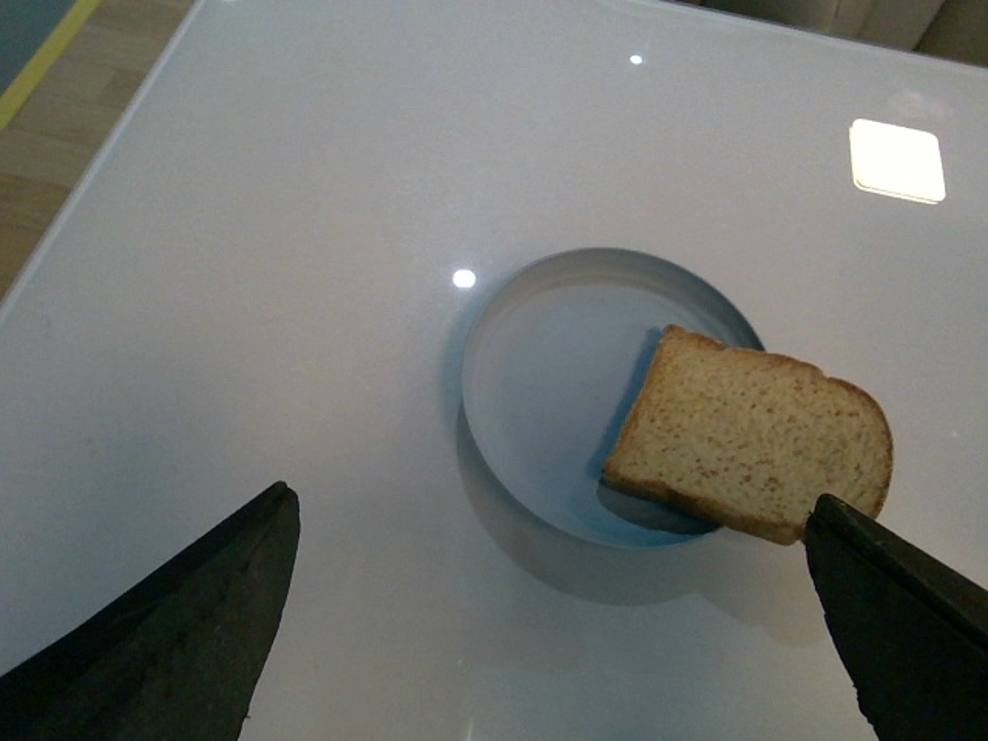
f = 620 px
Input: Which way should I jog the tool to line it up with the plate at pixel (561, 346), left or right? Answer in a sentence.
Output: The lateral correction needed for the plate at pixel (561, 346) is to the right.
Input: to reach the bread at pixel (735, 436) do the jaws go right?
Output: yes
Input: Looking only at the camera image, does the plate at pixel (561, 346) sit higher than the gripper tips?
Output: Yes.
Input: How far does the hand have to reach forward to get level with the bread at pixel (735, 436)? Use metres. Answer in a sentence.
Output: The forward distance from the fingertips along the tool axis to the bread at pixel (735, 436) is 0.208 metres.
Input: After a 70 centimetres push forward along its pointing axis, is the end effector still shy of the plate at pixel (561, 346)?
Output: no
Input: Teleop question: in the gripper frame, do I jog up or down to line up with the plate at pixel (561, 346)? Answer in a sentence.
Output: To aim directly at the plate at pixel (561, 346), the end effector must shift, in its own frame, down.
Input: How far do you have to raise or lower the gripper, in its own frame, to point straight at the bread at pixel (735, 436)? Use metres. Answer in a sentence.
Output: For the arm to point straight at the bread at pixel (735, 436), its up/down shift in the gripper frame is 0.133 metres down.
